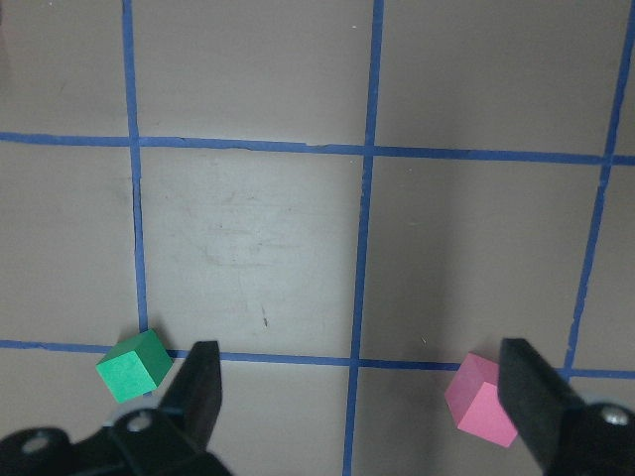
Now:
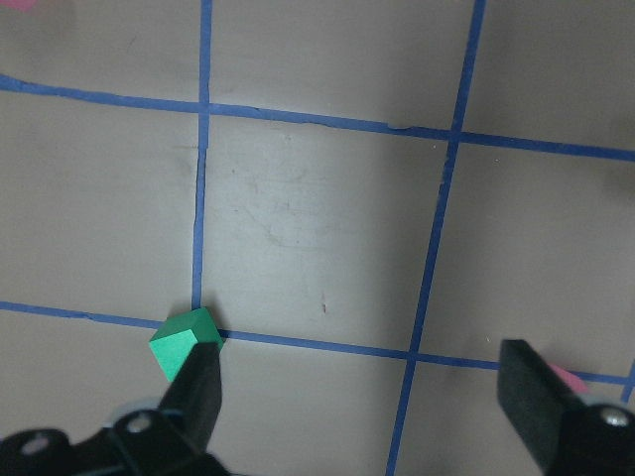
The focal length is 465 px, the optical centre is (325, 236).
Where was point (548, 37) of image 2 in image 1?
[442, 54]
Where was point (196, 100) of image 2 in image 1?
[127, 135]
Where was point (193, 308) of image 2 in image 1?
[141, 331]
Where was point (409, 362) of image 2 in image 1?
[351, 368]
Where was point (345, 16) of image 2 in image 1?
[255, 49]
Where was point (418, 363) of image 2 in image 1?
[360, 369]
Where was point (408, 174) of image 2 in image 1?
[329, 188]
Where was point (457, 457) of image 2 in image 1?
[410, 460]
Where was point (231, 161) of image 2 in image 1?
[164, 188]
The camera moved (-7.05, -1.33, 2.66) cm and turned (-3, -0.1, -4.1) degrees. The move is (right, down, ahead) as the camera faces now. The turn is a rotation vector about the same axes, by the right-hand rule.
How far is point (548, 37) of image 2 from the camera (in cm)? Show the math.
Same point in image 1: (442, 54)
Lens distortion: small
Corrected for the turn = (442, 54) rotated by (3, 0.1, 4.1) degrees = (459, 34)
Parallax in x = 459 - 548 = -89 px
Pixels from centre = 459 - 325 = 134 px
Depth = (focal length * move right - pixels from centre * move ahead) / parallax = (465 * (-7.05) - 134 * 2.66) / (-89) = (-3278.25 - 356.44) / (-89) = -3634.69 / (-89) = 40.8 cm
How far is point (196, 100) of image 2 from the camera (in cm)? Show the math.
Same point in image 1: (127, 135)
Lens distortion: small
Corrected for the turn = (127, 135) rotated by (3, 0.1, 4.1) degrees = (134, 95)
Parallax in x = 134 - 196 = -62 px
Pixels from centre = 134 - 325 = -191 px
Depth = (focal length * move right - pixels from centre * move ahead) / parallax = (465 * (-7.05) - (-191) * 2.66) / (-62) = (-3278.25 - (-508.06)) / (-62) = -2770.19 / (-62) = 44.7 cm
